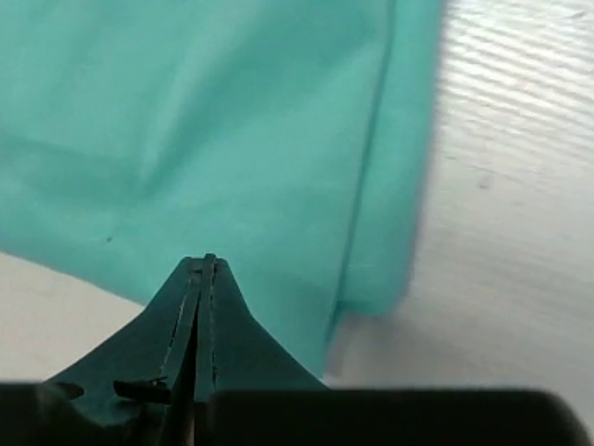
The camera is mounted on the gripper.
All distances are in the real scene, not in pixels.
> How far apart, point to point, are pixel (x=88, y=135) and pixel (x=260, y=155)?
2.7 in
> Determine whether pixel (x=333, y=427) is positioned at a distance of less than 2 in from the camera. Answer yes or no.
yes
> So how far away from us is pixel (x=433, y=48) in this picture?
8.5 in
